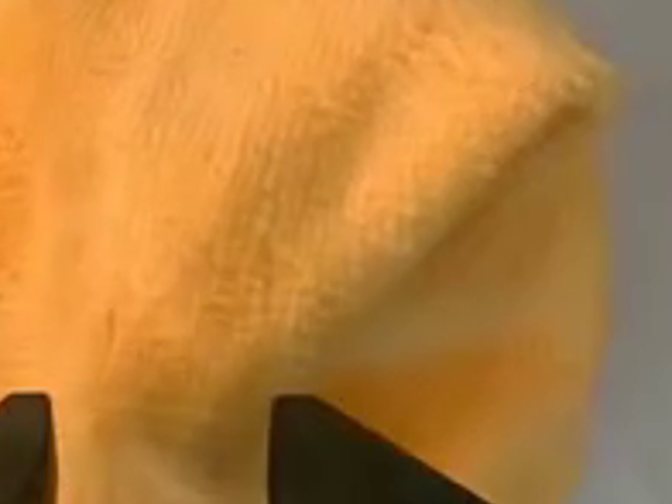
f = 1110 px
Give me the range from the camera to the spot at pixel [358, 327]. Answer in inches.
5
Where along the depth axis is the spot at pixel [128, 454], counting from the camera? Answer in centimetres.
12
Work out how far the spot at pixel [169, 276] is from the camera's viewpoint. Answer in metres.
0.12
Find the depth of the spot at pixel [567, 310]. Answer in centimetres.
15
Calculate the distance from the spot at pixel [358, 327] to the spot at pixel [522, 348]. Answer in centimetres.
3
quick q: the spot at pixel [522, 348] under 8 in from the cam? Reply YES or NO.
YES
